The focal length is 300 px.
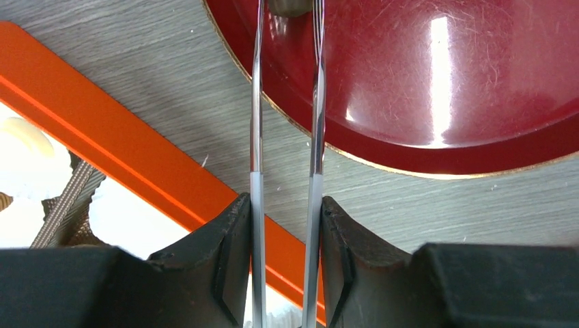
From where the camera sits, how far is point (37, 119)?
0.154 m

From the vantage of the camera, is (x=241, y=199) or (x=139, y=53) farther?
(x=139, y=53)

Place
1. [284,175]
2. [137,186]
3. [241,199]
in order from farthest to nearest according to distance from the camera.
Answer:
[284,175], [137,186], [241,199]

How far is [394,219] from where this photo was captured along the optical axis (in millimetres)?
230

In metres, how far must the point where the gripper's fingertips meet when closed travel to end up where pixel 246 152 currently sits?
0.077

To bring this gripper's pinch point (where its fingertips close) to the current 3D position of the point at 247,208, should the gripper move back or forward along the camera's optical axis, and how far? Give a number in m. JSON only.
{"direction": "back", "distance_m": 0.025}

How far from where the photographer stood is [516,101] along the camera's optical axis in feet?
0.594

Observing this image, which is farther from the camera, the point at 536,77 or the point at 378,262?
the point at 536,77

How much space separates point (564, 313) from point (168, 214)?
0.572 feet

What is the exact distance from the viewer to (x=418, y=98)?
18.6 cm

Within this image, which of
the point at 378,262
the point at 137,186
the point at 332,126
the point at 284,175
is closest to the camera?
the point at 378,262

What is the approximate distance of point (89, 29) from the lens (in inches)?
7.38

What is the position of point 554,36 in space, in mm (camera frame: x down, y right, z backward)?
(-73, 150, -165)

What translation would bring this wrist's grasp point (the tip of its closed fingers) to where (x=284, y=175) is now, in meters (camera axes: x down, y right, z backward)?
(-0.010, -0.001, -0.072)

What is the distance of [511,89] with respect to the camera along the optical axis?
17.9 cm

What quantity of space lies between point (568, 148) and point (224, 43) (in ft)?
0.677

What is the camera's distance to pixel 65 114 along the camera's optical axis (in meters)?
0.166

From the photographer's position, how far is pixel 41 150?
0.218 m

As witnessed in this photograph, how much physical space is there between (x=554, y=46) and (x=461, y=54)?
5.0 cm

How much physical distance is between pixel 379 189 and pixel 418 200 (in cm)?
3.1

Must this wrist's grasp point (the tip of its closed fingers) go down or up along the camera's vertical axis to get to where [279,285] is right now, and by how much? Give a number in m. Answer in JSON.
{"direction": "down", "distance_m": 0.061}

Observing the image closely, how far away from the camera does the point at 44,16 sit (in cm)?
18.6

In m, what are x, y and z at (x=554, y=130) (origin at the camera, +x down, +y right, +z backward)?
(-0.022, 0.164, -0.180)

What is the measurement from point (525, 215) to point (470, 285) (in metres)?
0.246

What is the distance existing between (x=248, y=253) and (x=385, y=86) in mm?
130

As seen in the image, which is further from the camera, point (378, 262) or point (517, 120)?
point (517, 120)

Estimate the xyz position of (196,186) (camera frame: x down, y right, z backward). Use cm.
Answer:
(1.4, -6.4, -20.3)
